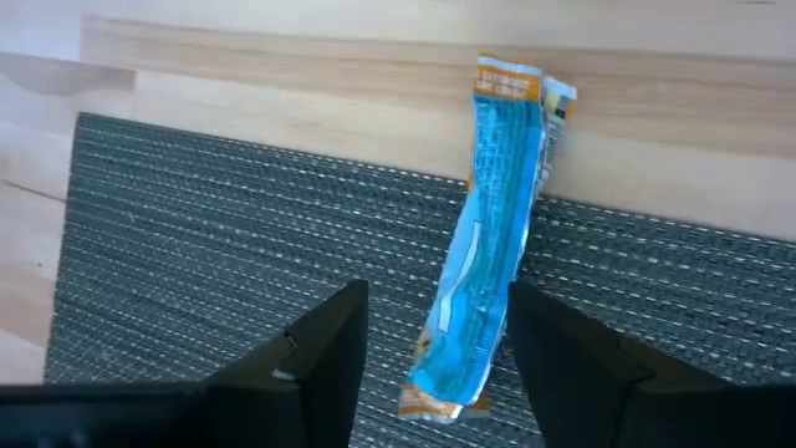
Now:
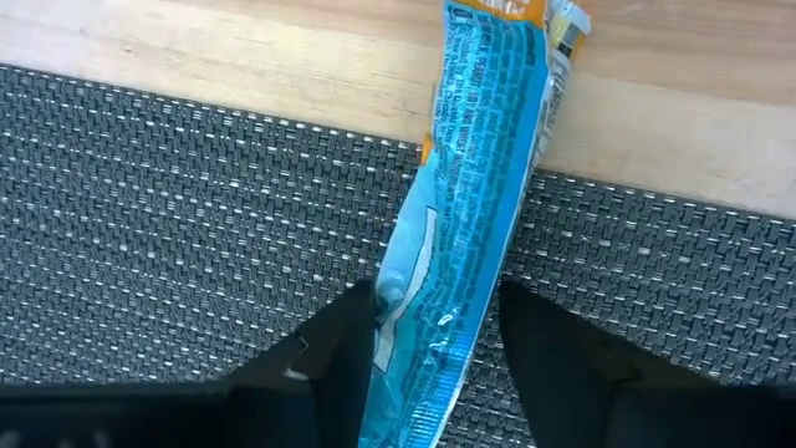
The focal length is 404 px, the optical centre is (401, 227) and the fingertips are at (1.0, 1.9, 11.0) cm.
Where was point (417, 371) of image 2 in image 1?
[469, 326]
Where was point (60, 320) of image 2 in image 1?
[233, 305]
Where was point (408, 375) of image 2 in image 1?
[463, 330]
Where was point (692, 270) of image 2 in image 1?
[691, 275]
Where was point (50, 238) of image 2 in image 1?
[231, 248]
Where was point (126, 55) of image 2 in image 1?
[290, 128]
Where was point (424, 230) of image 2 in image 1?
[472, 236]
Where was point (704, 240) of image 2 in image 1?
[699, 252]
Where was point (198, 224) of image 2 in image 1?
[331, 239]
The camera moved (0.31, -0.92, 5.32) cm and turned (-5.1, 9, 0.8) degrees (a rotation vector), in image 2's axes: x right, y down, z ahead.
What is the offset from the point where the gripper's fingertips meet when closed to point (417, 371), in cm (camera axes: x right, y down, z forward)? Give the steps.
In image 1: (469, 326)
Lens distortion: small
Corrected for the turn = (469, 326) rotated by (5.1, -9, -0.8) degrees = (405, 287)
Disparity in y = 287 − 371 = -84 px
Pixels from centre = 287 − 227 = 60 px
Depth = (focal length × move down − pixels from centre × move ahead) / disparity = (404 × (-0.92) − 60 × 5.32) / (-84) = (-371.68 − 319.2) / (-84) = -690.88 / (-84) = 8.2 cm
Right of the camera = (x − centre x) × depth / focal length = (417 − 401) × 8.2 / 404 = 0.3 cm
Down from the camera = (y − centre y) × depth / focal length = (371 − 227) × 8.2 / 404 = 2.9 cm
From the fingertips = (right, down, depth) − fingertips = (0.3, 2.9, 8.2) − (1.0, 1.9, 11.0) = (-0.7, 1.0, -2.8) cm
Would closing now pinch that exact spot? maybe
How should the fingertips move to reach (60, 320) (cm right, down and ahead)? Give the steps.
In image 1: (233, 305)
Lens distortion: small
Corrected for the turn = (233, 305) rotated by (5.1, -9, -0.8) degrees = (157, 276)
Disparity in x = 157 − 60 = 97 px
Pixels from centre = 157 − 401 = -244 px
Depth = (focal length × move right − pixels from centre × move ahead) / disparity = (404 × 0.31 − (-244) × 5.32) / 97 = (125.24 − (-1298.08)) / 97 = 1423.32 / 97 = 14.7 cm
Right of the camera ≈ -12.6 cm
Down from the camera ≈ 3.4 cm
From the fingertips = (right, down, depth) − fingertips = (-12.6, 3.4, 14.7) − (1.0, 1.9, 11.0) = (-13.6, 1.5, 3.7) cm
Would closing now pinch that exact spot? no
